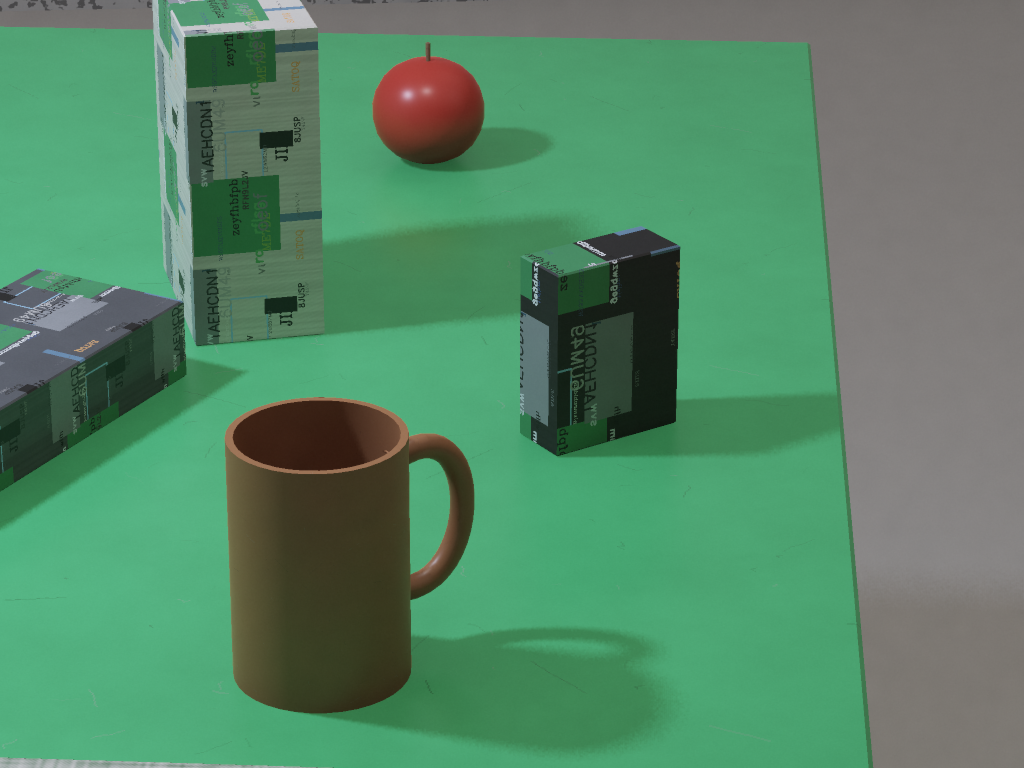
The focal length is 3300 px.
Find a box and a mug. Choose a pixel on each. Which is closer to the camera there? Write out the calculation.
Box: pixel (240, 166), depth ≈ 154.9 cm
Mug: pixel (330, 550), depth ≈ 123.1 cm
Compare the depths: 123.1 < 154.9
Answer: mug
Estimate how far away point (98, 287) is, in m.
1.547
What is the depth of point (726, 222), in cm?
173.3
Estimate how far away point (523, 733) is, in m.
1.245
